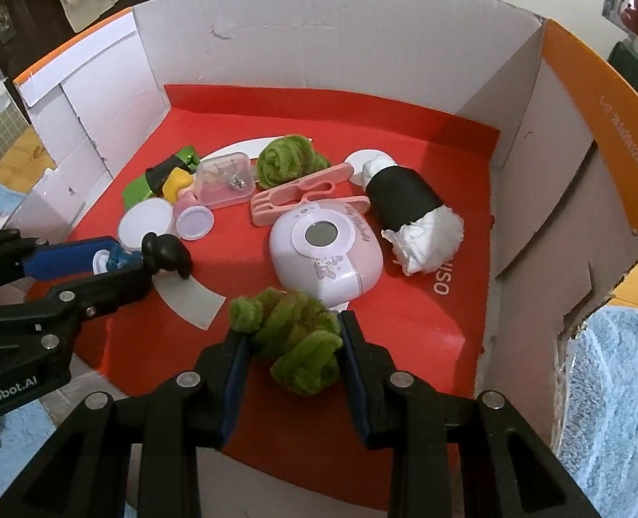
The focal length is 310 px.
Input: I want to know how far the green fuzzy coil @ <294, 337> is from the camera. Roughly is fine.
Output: 10cm
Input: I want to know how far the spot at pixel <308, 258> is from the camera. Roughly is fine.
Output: 12cm
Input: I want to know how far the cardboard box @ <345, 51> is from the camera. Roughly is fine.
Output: 16cm
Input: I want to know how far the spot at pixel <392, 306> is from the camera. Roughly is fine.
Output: 13cm
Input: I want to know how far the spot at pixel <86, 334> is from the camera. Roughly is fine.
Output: 13cm
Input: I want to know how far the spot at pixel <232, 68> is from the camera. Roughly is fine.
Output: 18cm
